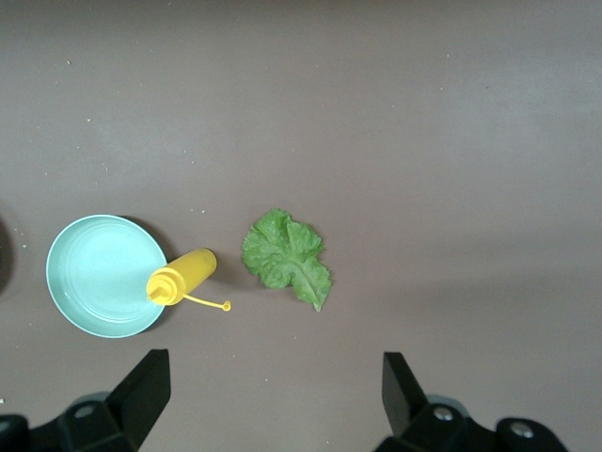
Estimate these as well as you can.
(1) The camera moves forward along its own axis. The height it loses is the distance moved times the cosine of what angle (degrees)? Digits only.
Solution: 8
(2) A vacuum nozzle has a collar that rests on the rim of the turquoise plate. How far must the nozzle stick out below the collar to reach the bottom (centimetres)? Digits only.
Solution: 1.8
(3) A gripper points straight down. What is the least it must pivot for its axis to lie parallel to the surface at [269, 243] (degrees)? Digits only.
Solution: 79
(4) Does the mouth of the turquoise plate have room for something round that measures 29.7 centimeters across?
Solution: no
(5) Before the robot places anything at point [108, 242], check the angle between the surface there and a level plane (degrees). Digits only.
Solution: 2
